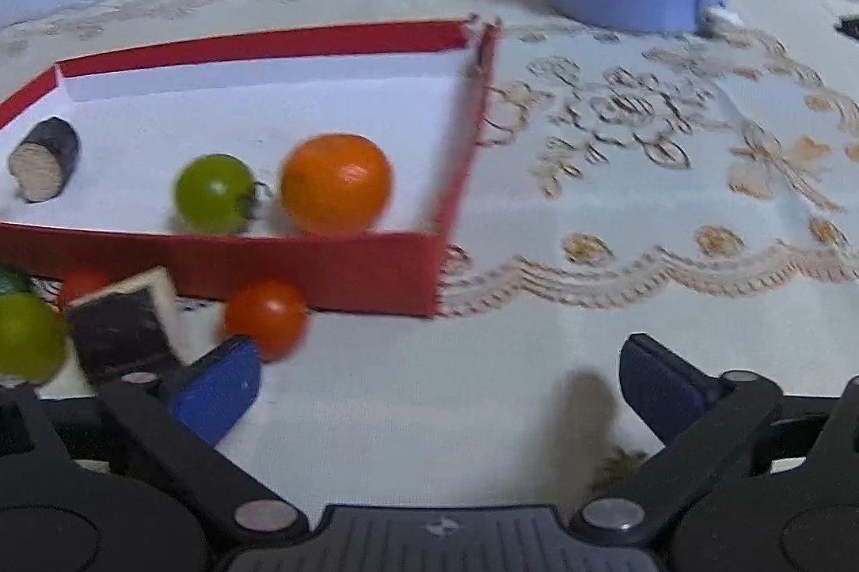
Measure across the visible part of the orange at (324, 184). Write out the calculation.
True size ≈ 4.1 cm
Opposite edges: (279, 184), (391, 184)
Apparent size = 391 - 279 = 112 px
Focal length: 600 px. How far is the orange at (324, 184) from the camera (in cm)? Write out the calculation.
Distance = focal length · true size / apparent size = 600 · 4.1 / 112 = 22.0 cm
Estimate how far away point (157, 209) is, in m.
0.250
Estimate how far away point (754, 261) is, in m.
0.193
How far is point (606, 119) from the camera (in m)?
0.286
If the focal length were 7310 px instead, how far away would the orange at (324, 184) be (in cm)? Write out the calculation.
Distance = focal length · true size / apparent size = 7310 · 4.1 / 112 = 267.6 cm
